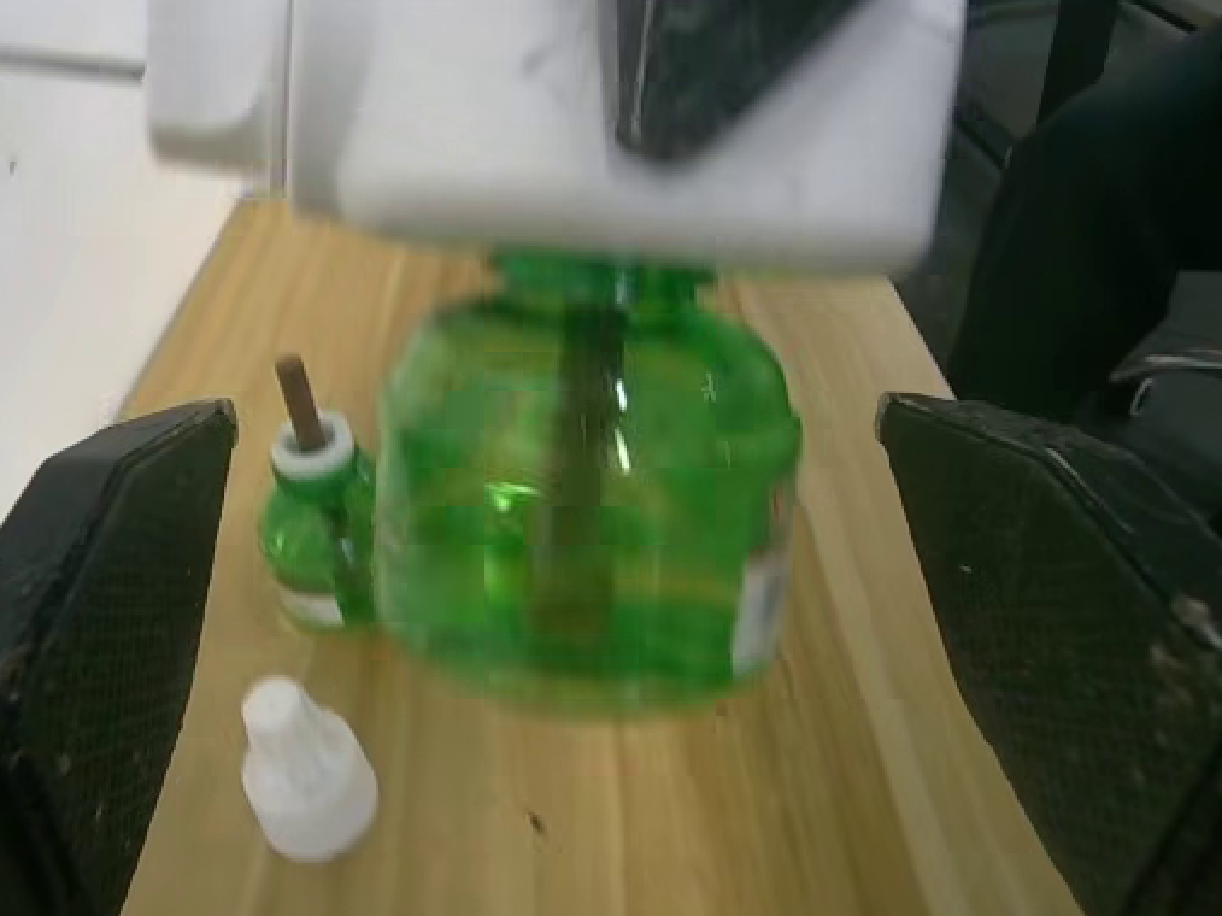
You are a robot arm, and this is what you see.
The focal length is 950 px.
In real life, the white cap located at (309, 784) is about 4 cm long.
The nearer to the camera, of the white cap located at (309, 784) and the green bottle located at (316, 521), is the white cap.
